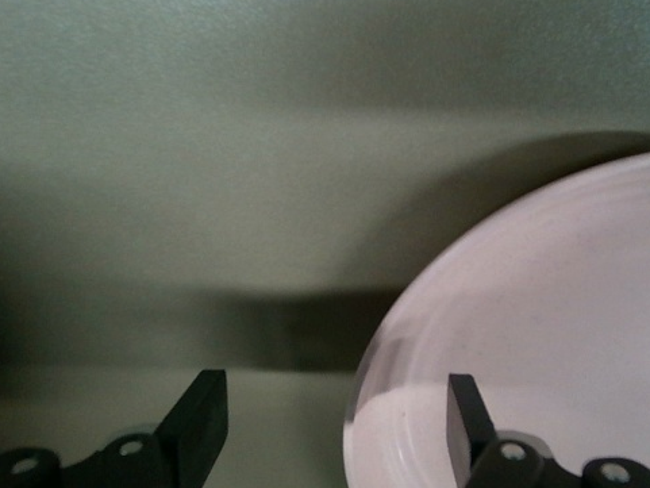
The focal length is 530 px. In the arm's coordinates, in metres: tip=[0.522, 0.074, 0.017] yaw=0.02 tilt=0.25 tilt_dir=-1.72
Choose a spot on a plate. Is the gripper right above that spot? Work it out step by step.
Plate: pixel (618, 310)
Going straight down, the gripper lands at: (342, 372)
Offset right in the image ≈ 0.091 m
Offset up in the image ≈ 0.027 m
Image right, in the arm's axes = (cos(yaw), sin(yaw)) = (cos(0.02), sin(0.02)) = (1.000, 0.020)
Image up, in the arm's axes = (-sin(yaw), cos(yaw)) = (-0.020, 1.000)
Move = offset right × image right + offset up × image up = 0.091 × (1.000, 0.020) + 0.027 × (-0.020, 1.000) = (0.090, 0.029) m
New position = tip + move = (0.522, 0.074) + (0.090, 0.029) = (0.612, 0.103) m
Length of the move = √(0.090² + 0.029²) = 0.095 m
Lined up (within 0.02 m)? 0.095 ≥ 0.02, so no
